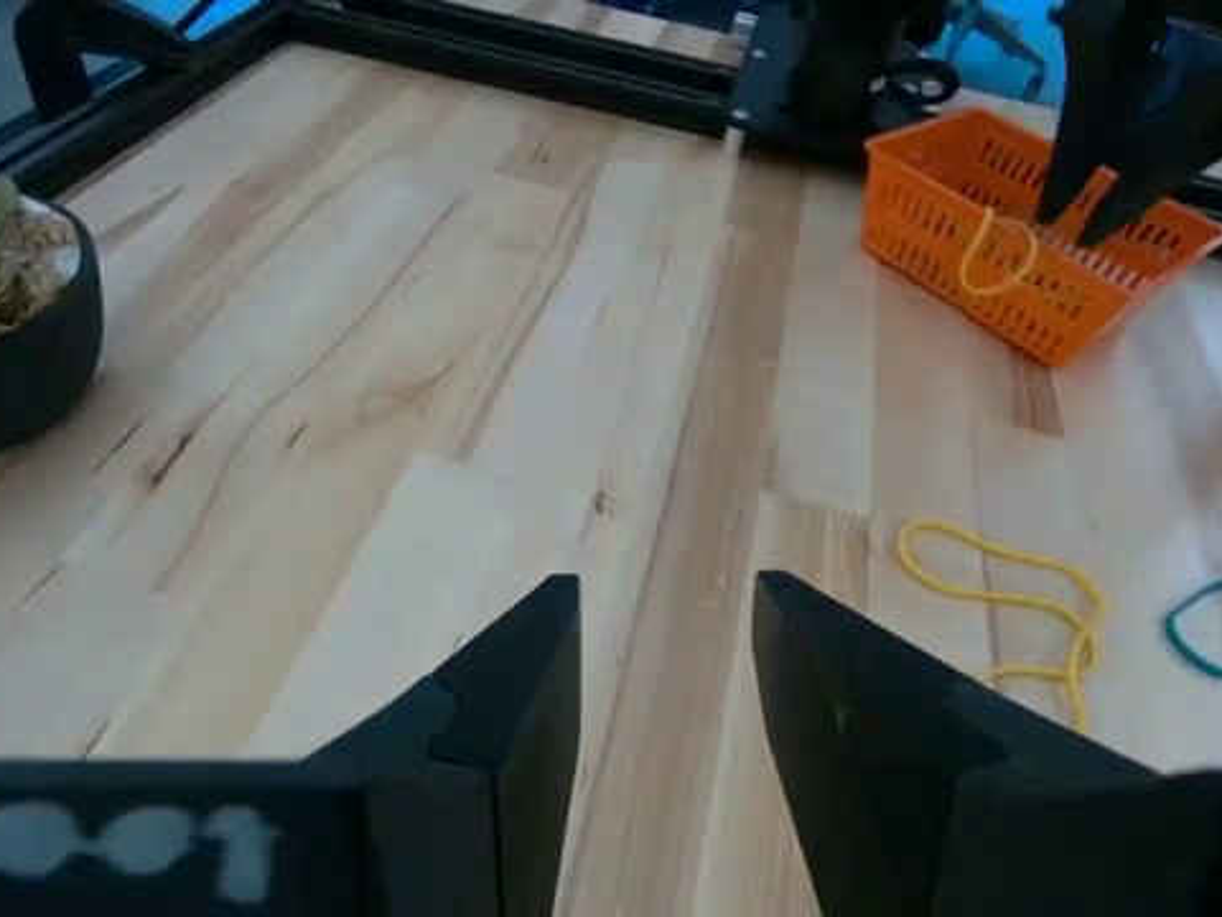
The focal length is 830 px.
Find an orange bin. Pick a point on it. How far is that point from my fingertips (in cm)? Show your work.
Where the fingertips would meet: at (677, 611), depth ~ 11.0 cm
Orange bin: at (961, 164), depth ~ 46.7 cm
Forward = object depth - fingertip depth = 46.7 - 11.0 = 35.7 cm
Right of the fingertips ~ 19.5 cm
Down from the fingertips ~ -19.1 cm
Distance = sqrt(forward**2 + right**2 + down**2) = sqrt(35.7**2 + 19.5**2 + (-19.1)**2) = 44.9 cm
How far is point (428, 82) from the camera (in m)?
0.539
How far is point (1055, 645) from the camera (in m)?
0.291
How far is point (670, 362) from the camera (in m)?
0.373
